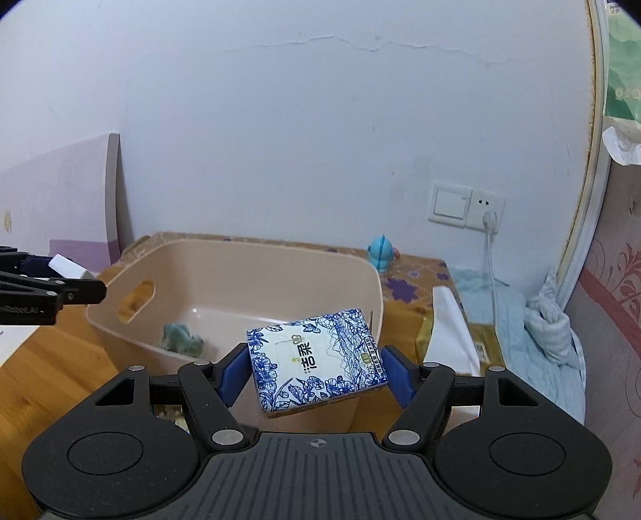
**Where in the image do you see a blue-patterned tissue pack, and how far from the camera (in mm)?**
316,364, 125 millimetres

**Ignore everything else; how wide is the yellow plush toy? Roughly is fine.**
Can't see any yellow plush toy.

